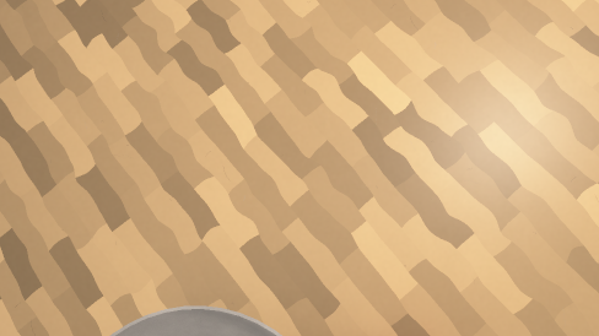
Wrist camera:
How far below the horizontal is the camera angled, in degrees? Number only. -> 71
